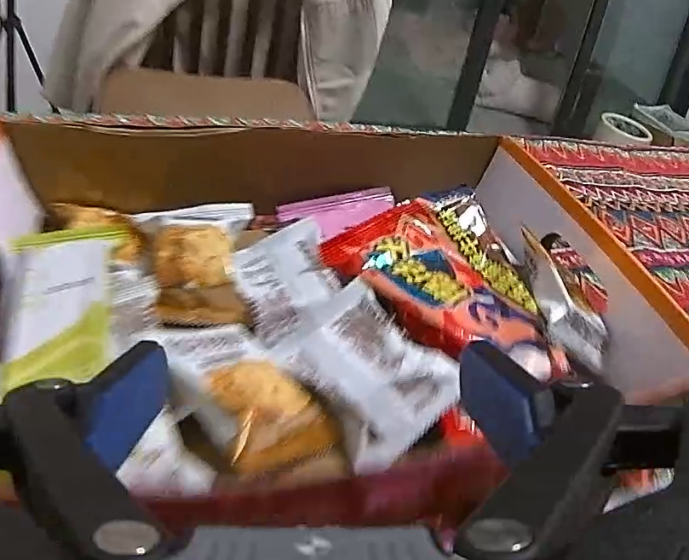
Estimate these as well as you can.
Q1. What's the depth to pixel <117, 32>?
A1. approx. 95.3 centimeters

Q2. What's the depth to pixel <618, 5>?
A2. approx. 207.9 centimeters

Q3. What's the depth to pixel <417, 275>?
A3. approx. 31.2 centimeters

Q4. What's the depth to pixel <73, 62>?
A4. approx. 100.6 centimeters

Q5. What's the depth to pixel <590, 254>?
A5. approx. 33.7 centimeters

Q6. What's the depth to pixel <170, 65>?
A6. approx. 107.3 centimeters

